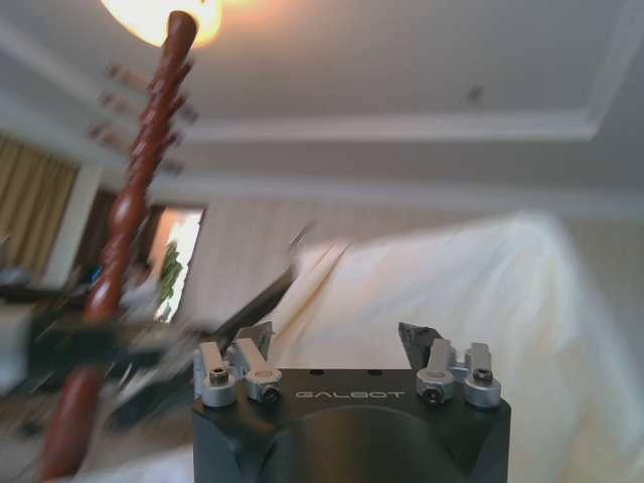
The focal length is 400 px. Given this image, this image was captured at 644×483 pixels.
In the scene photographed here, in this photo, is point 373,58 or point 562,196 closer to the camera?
point 373,58

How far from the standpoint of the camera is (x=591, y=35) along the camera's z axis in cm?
179.8

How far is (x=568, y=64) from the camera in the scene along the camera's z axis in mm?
1985

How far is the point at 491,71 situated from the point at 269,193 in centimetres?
278.7

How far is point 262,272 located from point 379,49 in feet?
8.734

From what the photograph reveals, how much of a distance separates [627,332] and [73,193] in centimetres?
555.4

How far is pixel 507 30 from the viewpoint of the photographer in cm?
185.6

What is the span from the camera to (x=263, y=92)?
9.152 ft

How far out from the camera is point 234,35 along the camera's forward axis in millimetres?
2264

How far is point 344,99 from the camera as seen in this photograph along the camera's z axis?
8.771 feet

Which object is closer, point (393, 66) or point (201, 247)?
point (393, 66)

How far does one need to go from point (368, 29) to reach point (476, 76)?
674 millimetres

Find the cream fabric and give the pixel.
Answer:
(453, 292)

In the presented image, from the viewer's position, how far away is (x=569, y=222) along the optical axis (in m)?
3.249

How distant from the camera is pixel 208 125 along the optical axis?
341.3cm

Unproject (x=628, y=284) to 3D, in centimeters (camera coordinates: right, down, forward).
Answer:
(238.2, 30.6, 297.9)

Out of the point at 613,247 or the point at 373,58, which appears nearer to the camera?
the point at 373,58

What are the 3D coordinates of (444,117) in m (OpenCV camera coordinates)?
(0.854, -0.852, 2.628)
